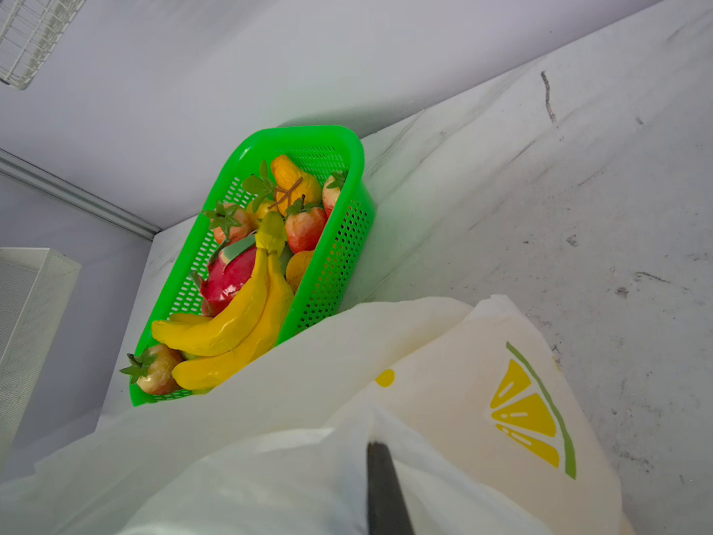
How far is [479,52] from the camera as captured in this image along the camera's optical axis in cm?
40.2

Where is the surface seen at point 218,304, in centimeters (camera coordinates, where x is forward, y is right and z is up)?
(41.5, -16.9, -4.2)

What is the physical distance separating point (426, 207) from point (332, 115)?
213 mm

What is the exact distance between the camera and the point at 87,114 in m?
0.54

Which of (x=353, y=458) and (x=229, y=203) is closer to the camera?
(x=353, y=458)

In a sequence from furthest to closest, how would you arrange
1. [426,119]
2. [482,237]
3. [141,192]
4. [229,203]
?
[141,192]
[229,203]
[426,119]
[482,237]

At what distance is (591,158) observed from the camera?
31.0cm

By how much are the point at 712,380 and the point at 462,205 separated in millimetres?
235

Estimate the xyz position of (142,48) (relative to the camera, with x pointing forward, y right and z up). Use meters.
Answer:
(0.435, -0.272, 0.261)

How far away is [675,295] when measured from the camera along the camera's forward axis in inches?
9.57

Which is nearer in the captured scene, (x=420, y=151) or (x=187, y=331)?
(x=187, y=331)

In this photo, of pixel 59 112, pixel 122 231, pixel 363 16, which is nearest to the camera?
pixel 363 16

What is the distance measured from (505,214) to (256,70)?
0.36 meters

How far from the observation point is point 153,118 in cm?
53.4

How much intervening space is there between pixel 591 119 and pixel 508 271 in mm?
162

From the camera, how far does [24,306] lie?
0.52 metres

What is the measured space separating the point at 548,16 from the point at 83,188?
86.0cm

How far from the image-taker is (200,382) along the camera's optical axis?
36.3 centimetres

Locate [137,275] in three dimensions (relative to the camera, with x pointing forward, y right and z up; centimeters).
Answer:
(79.3, -50.8, -1.7)

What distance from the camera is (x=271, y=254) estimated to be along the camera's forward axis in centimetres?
35.2

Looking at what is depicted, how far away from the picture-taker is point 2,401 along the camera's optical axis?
489 mm

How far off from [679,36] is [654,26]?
2.7cm

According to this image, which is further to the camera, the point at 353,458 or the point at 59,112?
the point at 59,112
